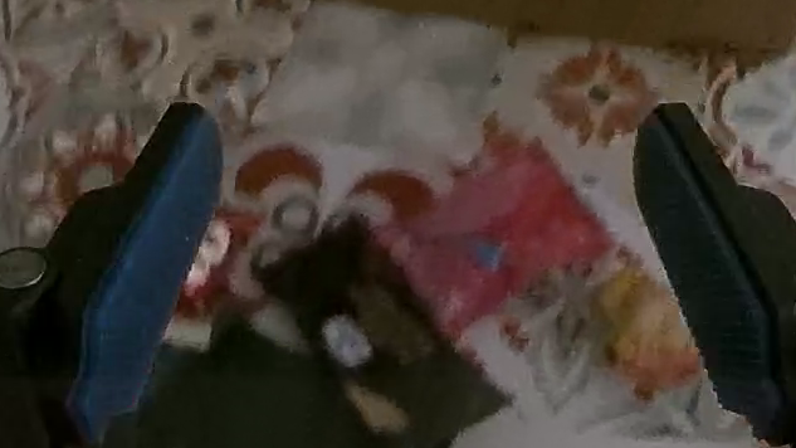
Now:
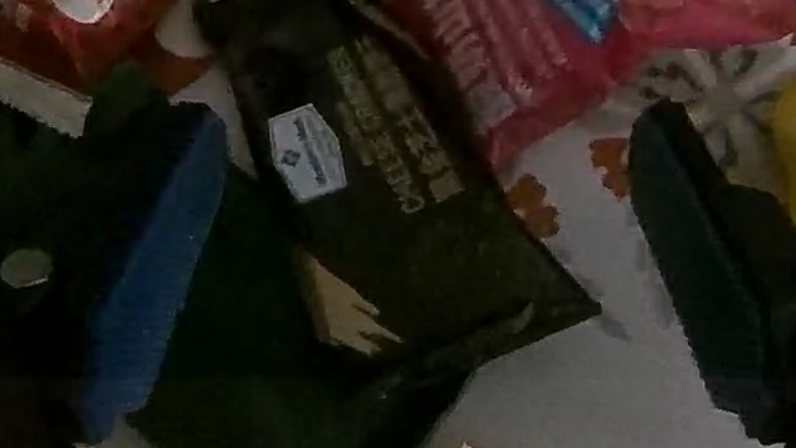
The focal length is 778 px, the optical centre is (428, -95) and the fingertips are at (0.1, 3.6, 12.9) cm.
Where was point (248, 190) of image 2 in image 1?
[311, 361]
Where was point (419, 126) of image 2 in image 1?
[407, 321]
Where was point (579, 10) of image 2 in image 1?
[484, 255]
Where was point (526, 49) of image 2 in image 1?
[458, 278]
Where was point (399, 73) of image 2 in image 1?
[389, 295]
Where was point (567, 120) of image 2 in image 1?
[485, 313]
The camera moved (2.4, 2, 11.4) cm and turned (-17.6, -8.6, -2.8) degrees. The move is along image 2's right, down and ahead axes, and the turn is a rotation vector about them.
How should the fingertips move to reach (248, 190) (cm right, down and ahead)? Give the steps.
Same point in image 1: (311, 361)
Lens distortion: too large to triangulate
Depth by eye ≈ 12.2 cm
Right of the camera ≈ -3.0 cm
Down from the camera ≈ 4.8 cm
Offset = (right, down, depth) − fingertips = (-3.0, 4.8, 12.2) − (0.1, 3.6, 12.9) = (-3.1, 1.2, -0.7) cm
Between the fingers? maybe
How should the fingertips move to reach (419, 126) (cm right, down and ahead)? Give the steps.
Same point in image 1: (407, 321)
Lens distortion: too large to triangulate
Depth by eye ≈ 12.0 cm
Right of the camera = (x − centre x) × depth / focal length = (419 − 428) × 12.0 / 778 = -0.1 cm
Down from the camera = (y − centre y) × depth / focal length = (126 − (-95)) × 12.0 / 778 = 3.4 cm
Offset = (right, down, depth) − fingertips = (-0.1, 3.4, 12.0) − (0.1, 3.6, 12.9) = (-0.2, -0.2, -0.9) cm
Between the fingers? yes
